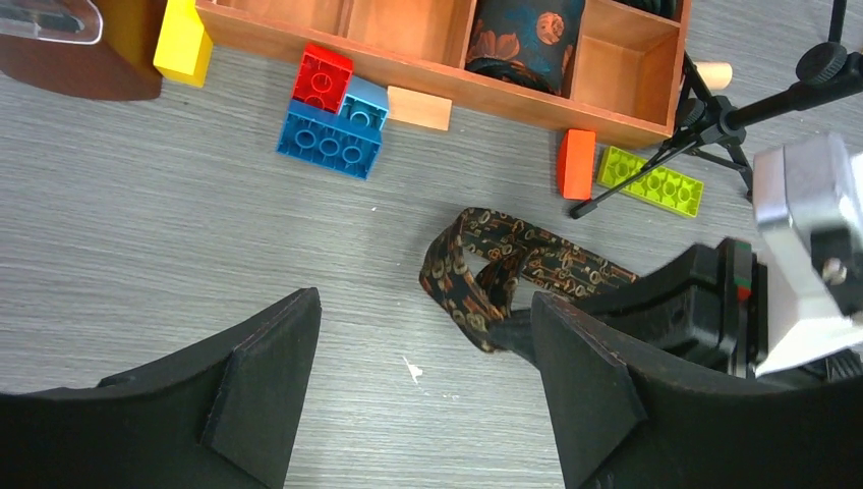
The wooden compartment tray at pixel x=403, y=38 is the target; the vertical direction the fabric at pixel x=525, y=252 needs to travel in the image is up.
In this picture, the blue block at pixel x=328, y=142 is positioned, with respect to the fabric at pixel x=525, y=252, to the left.
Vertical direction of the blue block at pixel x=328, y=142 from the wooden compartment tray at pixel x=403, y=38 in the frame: down
